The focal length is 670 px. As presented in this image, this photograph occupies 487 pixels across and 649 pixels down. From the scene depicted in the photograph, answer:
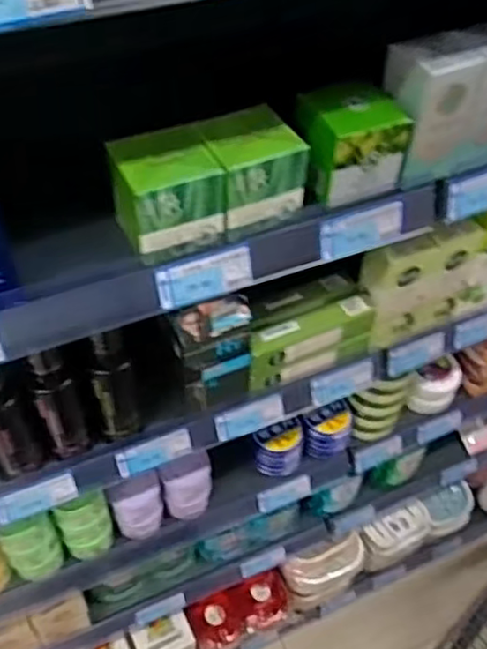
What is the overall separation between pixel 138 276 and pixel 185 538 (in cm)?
67.7

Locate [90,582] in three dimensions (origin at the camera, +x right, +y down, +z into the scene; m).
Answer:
(-0.243, 0.411, 1.052)

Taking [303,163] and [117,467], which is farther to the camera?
[117,467]

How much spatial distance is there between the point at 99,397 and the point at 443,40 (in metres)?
0.445

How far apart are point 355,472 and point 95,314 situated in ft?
2.106

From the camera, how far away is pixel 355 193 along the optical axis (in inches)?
23.19

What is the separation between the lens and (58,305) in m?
0.520

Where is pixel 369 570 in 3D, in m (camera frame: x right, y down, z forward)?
(0.273, 0.534, 1.440)

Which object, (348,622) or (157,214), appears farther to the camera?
(348,622)

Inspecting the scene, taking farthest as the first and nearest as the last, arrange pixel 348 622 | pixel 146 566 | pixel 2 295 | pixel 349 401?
pixel 348 622
pixel 146 566
pixel 349 401
pixel 2 295

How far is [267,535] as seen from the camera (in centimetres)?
119.2

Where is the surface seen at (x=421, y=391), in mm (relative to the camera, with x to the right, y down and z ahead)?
(271, 102, 1019)

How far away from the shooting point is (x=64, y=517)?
787 mm

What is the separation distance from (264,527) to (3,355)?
2.572 feet

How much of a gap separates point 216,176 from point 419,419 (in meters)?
0.691

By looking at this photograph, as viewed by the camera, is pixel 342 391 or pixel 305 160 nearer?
pixel 305 160

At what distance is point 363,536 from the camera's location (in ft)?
4.621

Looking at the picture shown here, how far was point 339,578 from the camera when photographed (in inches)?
54.39

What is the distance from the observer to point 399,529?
1.410 meters

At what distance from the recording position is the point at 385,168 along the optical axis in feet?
1.913

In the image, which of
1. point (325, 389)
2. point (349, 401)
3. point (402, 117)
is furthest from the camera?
point (349, 401)

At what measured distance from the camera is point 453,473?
4.461 feet

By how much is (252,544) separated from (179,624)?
0.210m
